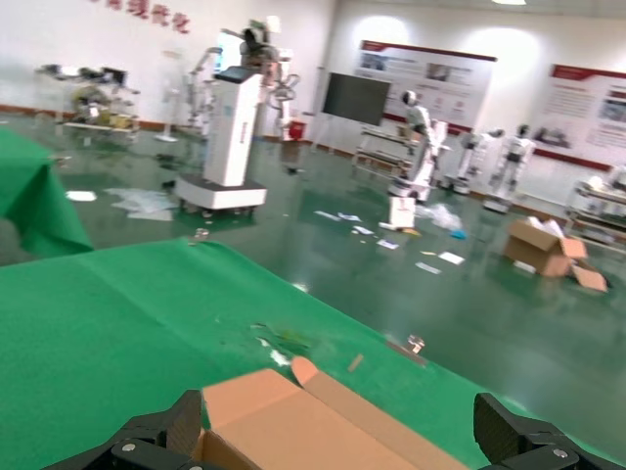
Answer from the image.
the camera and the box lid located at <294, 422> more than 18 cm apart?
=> Yes.
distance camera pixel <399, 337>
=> 209.2 cm.
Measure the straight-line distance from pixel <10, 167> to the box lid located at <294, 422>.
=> 113.8 cm.
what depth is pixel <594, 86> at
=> 527.7 cm.
